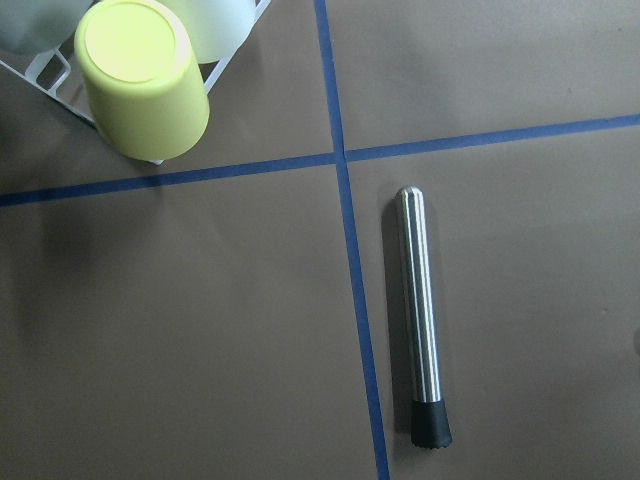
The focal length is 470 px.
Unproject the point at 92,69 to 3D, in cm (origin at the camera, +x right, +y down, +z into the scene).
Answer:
(-11.3, -8.6, 23.0)

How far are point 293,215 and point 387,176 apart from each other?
8.6 centimetres

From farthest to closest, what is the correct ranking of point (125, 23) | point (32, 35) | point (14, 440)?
point (14, 440)
point (32, 35)
point (125, 23)

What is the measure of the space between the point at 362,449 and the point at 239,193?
0.235m

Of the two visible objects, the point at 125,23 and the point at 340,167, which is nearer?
the point at 125,23

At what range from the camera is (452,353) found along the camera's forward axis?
38.8cm

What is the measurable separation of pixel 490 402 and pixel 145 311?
296 mm

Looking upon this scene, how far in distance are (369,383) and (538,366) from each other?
14.3 centimetres

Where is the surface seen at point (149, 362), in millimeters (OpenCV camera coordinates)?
(-140, 98, 382)

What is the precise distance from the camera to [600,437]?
388mm

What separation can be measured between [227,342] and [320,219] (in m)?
0.128

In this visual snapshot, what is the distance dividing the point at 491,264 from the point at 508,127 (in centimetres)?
11.8

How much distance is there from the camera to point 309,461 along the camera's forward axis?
0.382m

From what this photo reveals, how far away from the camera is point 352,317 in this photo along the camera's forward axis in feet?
1.272

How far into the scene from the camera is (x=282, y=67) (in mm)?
395

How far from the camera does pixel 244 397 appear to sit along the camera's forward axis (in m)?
0.383

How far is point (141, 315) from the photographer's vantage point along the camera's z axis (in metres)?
0.384

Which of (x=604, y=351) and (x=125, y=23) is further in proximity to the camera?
(x=604, y=351)

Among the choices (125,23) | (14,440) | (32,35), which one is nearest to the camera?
(125,23)

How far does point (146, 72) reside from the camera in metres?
0.235

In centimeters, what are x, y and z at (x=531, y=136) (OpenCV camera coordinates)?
(18.0, -9.1, 39.8)

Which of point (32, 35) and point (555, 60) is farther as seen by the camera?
point (555, 60)

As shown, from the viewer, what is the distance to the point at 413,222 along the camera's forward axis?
0.376 metres
